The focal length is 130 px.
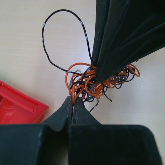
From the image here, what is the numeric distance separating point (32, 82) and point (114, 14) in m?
0.233

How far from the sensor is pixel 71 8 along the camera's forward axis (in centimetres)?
31.0

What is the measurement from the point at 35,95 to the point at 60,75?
66 millimetres

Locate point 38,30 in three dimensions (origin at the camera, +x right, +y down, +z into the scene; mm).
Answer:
(-102, -119, 308)

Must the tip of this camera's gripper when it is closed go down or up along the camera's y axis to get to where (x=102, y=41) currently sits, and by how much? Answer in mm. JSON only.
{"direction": "up", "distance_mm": 53}

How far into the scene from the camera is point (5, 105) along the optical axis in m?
0.275

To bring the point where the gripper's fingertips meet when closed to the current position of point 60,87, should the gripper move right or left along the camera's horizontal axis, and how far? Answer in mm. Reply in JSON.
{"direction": "left", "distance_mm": 36}

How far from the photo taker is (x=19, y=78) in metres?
0.288

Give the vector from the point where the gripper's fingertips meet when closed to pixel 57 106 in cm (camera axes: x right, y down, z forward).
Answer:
(-4.1, 2.9, 11.6)

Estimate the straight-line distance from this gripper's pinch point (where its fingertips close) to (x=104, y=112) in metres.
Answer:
0.120

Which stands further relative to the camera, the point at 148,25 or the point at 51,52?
the point at 51,52

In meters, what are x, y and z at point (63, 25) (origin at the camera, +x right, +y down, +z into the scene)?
(-0.042, -0.128, 0.303)

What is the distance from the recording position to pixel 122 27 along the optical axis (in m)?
0.101

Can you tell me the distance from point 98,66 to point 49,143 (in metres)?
0.093

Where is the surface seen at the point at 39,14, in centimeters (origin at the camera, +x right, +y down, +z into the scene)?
(-10.4, -16.2, 31.8)

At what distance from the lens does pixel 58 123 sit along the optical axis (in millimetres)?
76

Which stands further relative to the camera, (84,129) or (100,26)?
(100,26)

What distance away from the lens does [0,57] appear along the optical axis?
0.305 metres

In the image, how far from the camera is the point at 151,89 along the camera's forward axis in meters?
0.250

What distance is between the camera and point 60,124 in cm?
7.4

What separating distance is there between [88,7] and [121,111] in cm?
23.7

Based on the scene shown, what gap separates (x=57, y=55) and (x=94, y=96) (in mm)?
175

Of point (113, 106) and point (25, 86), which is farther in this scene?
point (25, 86)

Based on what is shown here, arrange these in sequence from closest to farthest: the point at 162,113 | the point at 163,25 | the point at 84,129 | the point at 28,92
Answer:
the point at 84,129, the point at 163,25, the point at 162,113, the point at 28,92

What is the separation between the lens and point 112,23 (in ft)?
0.320

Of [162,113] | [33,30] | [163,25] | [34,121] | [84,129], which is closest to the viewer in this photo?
[84,129]

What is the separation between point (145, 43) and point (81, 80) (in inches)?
2.60
